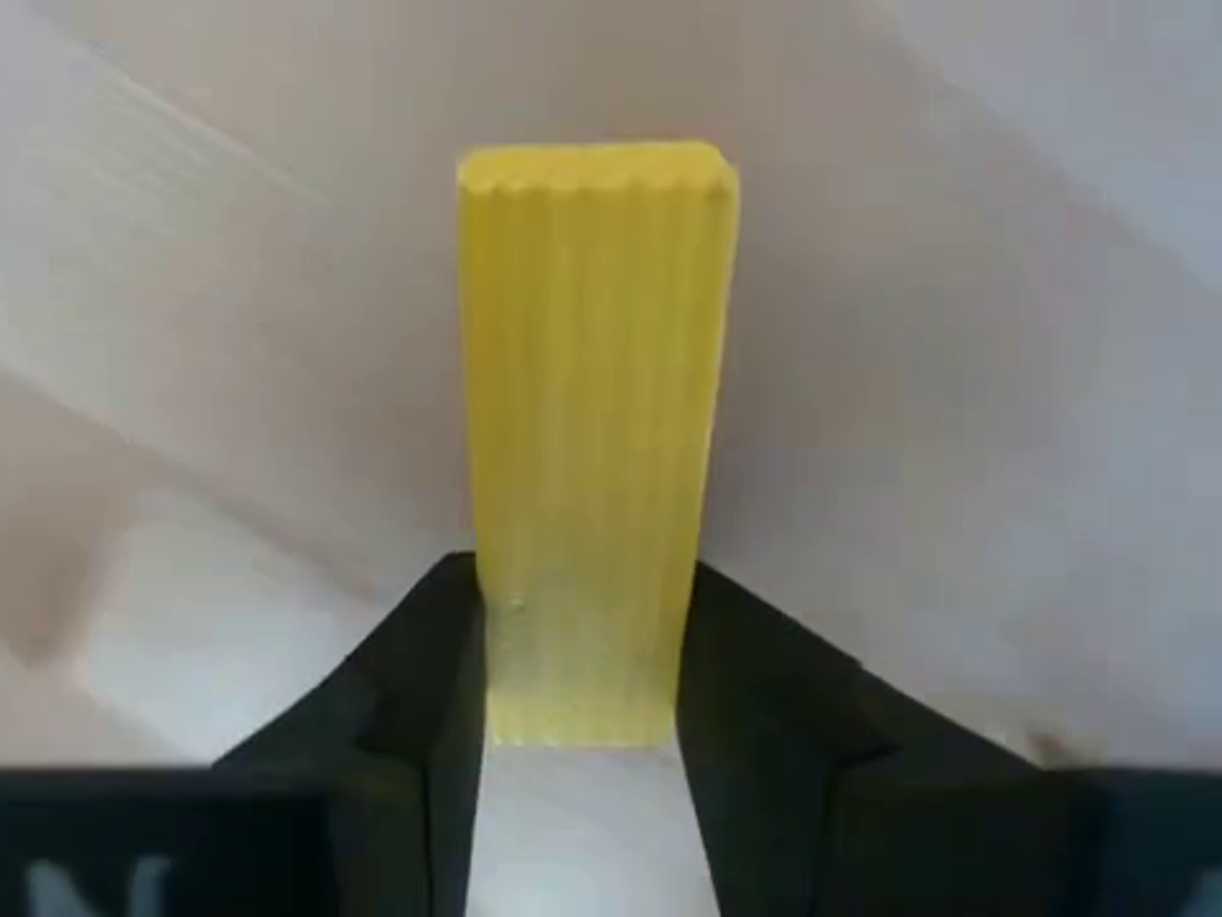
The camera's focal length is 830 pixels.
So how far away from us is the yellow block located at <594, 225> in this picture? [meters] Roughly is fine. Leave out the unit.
0.08

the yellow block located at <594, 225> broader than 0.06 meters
no

